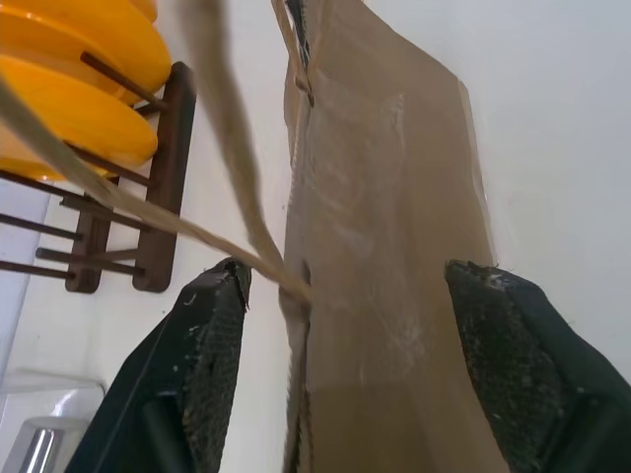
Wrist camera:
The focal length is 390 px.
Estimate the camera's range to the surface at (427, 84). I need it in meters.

0.202 m

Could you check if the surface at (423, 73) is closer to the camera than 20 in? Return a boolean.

True

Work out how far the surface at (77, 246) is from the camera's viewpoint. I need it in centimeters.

35.2 cm

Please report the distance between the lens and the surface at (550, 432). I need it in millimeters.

61 mm

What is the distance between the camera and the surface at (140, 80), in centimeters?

32.3 cm

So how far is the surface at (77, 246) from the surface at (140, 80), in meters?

0.160 m

